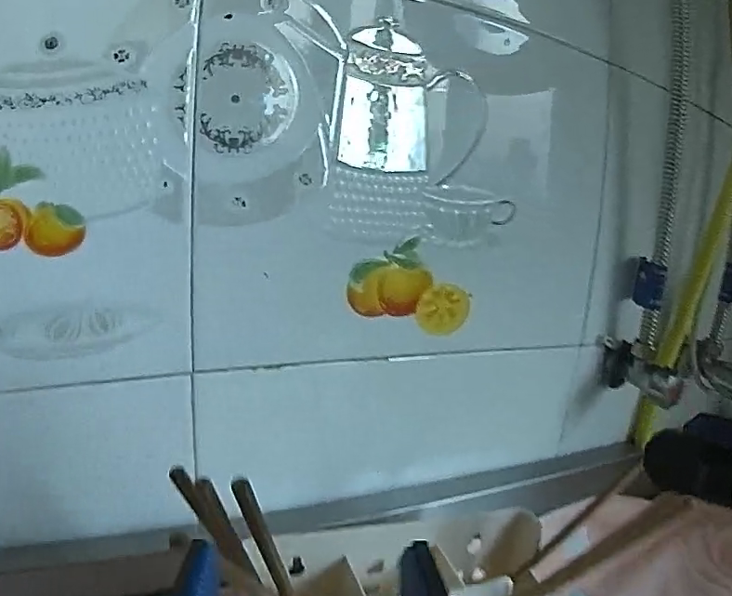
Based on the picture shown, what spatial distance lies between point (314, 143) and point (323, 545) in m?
0.241

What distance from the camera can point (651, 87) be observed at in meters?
0.460

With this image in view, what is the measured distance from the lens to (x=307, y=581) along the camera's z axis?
31.2cm

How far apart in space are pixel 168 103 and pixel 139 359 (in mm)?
149

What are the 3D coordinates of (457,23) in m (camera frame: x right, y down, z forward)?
(0.066, -0.192, 0.362)

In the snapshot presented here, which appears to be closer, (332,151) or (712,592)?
(332,151)

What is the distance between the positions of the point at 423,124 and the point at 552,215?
0.134 meters

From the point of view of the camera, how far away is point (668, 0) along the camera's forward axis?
45.2 centimetres

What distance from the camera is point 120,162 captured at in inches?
11.33

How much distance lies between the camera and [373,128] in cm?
35.2

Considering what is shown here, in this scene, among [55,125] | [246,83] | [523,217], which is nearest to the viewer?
[55,125]

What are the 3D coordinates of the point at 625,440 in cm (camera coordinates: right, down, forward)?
(28.0, 13.8, 55.2)

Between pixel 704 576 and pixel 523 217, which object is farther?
pixel 704 576

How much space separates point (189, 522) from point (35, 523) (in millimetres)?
107

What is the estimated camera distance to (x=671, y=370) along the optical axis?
0.451 meters

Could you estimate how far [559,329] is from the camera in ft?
1.526

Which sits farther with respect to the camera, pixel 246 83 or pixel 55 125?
pixel 246 83

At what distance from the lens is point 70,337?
294 millimetres

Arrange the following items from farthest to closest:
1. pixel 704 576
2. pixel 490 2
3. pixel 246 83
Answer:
pixel 704 576 → pixel 490 2 → pixel 246 83

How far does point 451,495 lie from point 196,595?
37.6 centimetres

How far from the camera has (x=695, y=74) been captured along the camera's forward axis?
1.600ft

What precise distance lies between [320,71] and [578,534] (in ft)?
1.512

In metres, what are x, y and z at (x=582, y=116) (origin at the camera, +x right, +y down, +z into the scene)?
(0.176, -0.153, 0.428)
